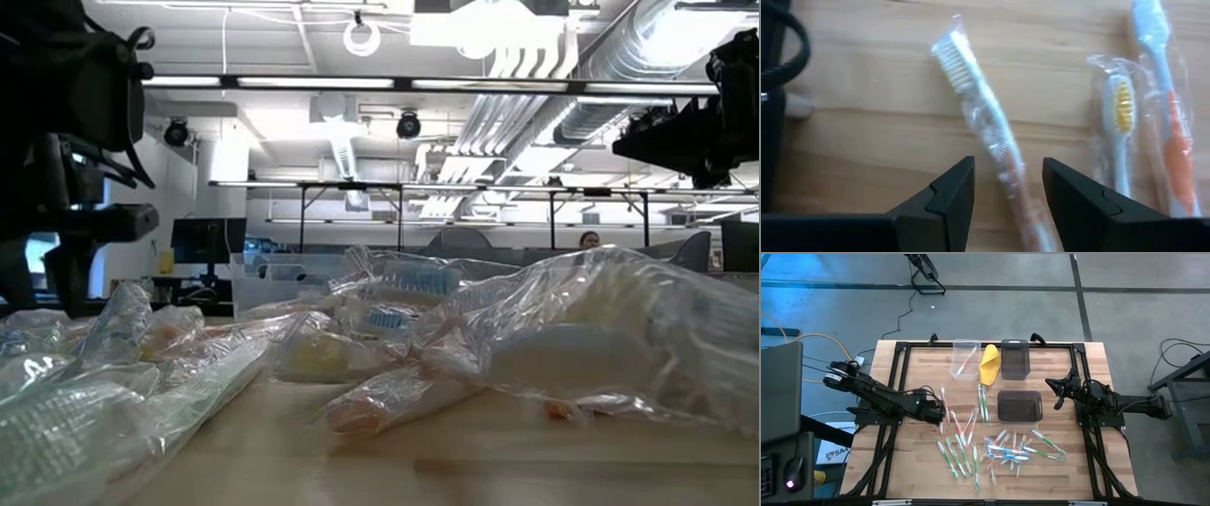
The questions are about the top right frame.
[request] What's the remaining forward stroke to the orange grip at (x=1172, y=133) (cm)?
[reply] The forward offset of the orange grip at (x=1172, y=133) from the gripper's fingertips along the approach axis is 0.5cm.
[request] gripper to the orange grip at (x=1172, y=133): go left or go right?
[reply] Horizontally, the orange grip at (x=1172, y=133) is offset from the gripper to the right.
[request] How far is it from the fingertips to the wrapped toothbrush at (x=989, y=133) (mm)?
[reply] Measured at the fingertips, my distance to the wrapped toothbrush at (x=989, y=133) is 19mm.
